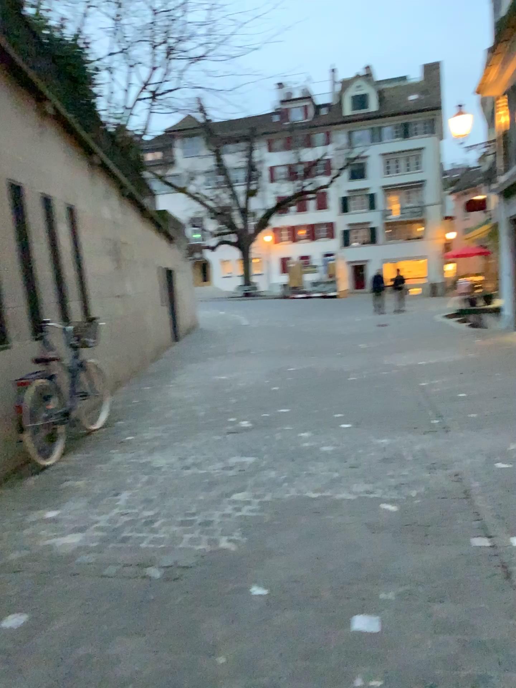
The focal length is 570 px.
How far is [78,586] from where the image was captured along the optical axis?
267 centimetres

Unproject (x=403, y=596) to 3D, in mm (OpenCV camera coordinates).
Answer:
(640, 1139, 2498)

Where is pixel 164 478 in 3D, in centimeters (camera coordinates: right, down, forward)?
(-67, 102, 411)

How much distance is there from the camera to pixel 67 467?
4438 mm

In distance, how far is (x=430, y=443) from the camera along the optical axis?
469 centimetres

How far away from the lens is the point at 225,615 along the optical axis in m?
2.40

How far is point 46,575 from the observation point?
9.10 feet

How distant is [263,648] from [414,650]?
1.86 feet

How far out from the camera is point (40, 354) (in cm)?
482

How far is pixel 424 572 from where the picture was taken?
2.70 meters

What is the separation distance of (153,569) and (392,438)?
2.66 meters

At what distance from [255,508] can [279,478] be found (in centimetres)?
54

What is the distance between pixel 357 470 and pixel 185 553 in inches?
64.0

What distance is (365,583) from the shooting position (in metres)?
2.62

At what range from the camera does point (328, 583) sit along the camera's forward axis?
2.62 meters

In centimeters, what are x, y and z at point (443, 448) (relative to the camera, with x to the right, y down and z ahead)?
(149, 90, 455)
